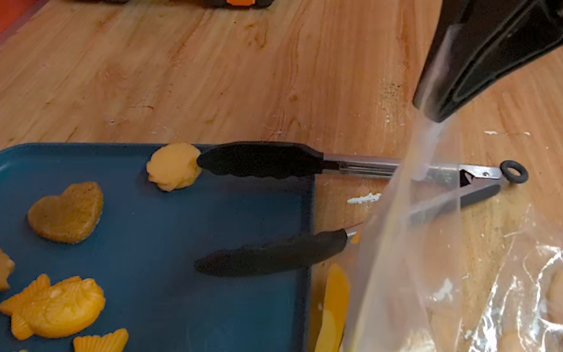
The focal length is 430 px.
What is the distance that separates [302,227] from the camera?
1.055 feet

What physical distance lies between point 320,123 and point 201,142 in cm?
10.8

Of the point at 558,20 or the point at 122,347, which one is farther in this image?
the point at 122,347

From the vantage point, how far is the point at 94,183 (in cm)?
35.5

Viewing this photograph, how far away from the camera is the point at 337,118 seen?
0.402m

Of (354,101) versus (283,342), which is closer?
(283,342)

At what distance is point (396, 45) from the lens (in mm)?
472

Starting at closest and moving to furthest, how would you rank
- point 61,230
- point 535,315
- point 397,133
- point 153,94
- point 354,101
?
point 535,315 → point 61,230 → point 397,133 → point 354,101 → point 153,94

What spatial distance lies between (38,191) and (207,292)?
0.170 m

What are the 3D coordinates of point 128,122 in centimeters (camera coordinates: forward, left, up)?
(42.4, 13.7, 4.8)

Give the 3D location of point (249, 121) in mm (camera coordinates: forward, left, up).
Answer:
(413, 26, 50)

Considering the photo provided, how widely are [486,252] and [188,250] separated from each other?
0.213 meters

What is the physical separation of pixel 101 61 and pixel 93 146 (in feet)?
0.468

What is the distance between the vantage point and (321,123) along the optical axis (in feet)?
1.316

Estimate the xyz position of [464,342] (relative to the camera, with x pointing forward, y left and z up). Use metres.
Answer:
(0.258, -0.115, -0.096)

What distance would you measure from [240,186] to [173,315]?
104mm

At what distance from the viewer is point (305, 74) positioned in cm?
45.2

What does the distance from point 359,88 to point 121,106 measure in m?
0.233

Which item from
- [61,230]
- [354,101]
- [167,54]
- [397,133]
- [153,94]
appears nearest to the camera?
[61,230]

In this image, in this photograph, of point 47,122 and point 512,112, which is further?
point 47,122

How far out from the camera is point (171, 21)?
1.775ft

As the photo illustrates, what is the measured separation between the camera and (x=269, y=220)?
328mm

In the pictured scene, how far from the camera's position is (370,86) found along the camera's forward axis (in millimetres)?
430
